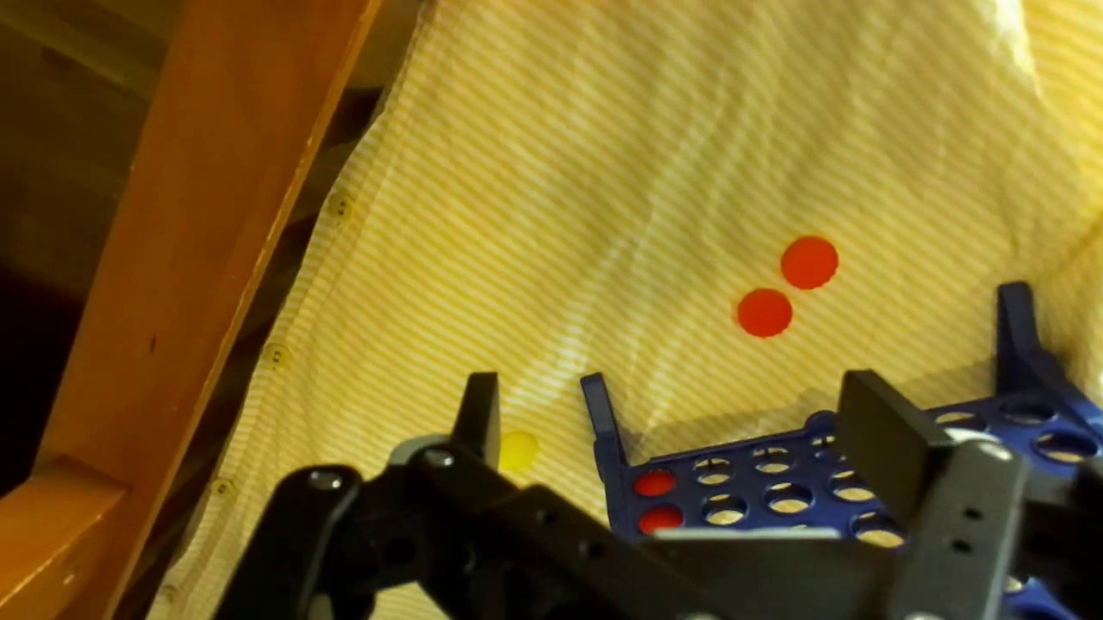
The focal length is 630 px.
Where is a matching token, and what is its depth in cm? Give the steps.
Position in the image: (810, 263)
Opposite edges: (781, 263), (838, 263)
Span in the image = 838 - 781 = 57 px
Actual span: about 3.4 cm
Depth = focal length * actual span / span in the image = 630 * 3.4 / 57 = 37.6 cm
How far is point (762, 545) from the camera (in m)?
0.10
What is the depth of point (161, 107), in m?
0.27
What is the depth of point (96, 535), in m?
0.33
